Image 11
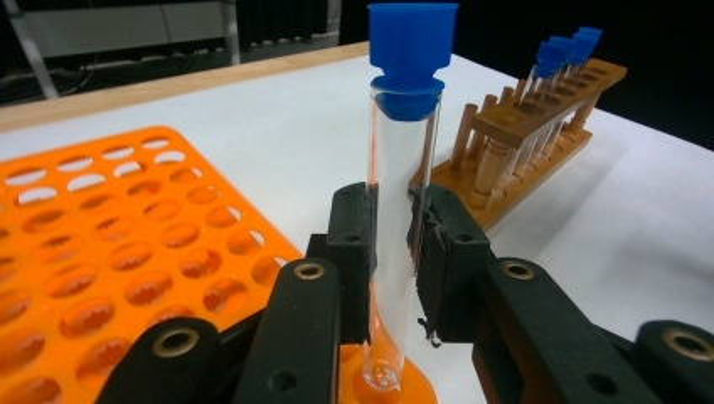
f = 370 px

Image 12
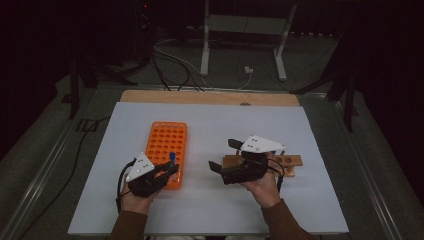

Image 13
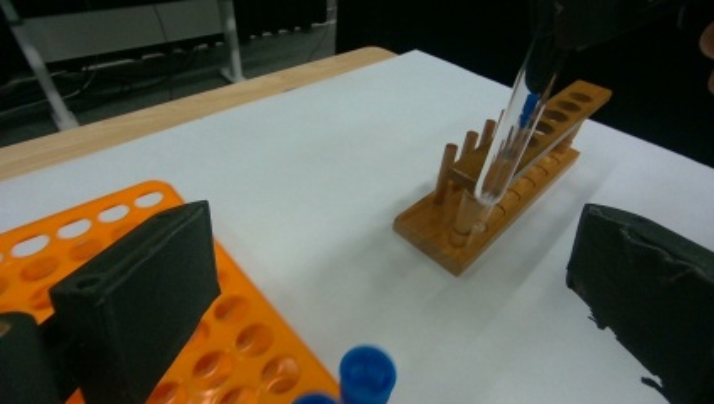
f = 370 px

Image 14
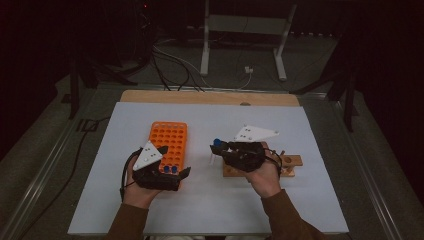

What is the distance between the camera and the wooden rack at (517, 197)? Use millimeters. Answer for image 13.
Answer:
337 mm.
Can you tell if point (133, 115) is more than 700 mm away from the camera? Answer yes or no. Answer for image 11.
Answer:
No.
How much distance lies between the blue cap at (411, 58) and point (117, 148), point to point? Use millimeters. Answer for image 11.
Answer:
236 mm.
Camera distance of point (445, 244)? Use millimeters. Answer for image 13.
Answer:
285 mm.
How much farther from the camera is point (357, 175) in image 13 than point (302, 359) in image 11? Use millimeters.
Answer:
313 mm.
